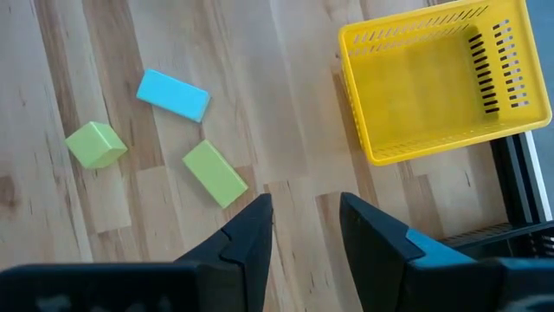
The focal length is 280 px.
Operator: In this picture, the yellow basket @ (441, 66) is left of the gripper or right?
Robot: right
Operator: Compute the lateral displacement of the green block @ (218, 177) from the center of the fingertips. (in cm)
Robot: That's 7.0 centimetres left.
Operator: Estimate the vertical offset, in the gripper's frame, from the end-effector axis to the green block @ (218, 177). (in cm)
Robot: In the gripper's frame, the vertical correction needed to align with the green block @ (218, 177) is 5.3 centimetres down.
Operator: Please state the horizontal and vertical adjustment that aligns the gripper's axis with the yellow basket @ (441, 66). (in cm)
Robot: It's 14.8 centimetres right and 4.3 centimetres up in the gripper's frame.
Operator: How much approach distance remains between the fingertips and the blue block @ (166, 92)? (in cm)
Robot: Estimated 16.7 centimetres.
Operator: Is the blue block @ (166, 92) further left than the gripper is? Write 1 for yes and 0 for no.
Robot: 1
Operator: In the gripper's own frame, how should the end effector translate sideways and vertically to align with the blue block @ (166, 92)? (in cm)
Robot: The in-plane displacement from the gripper axis to the blue block @ (166, 92) amounts to 11.8 centimetres left and 2.1 centimetres up.
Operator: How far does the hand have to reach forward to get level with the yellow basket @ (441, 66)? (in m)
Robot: Still 0.197 metres.
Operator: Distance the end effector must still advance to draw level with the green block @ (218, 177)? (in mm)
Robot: That'd be 141 millimetres.
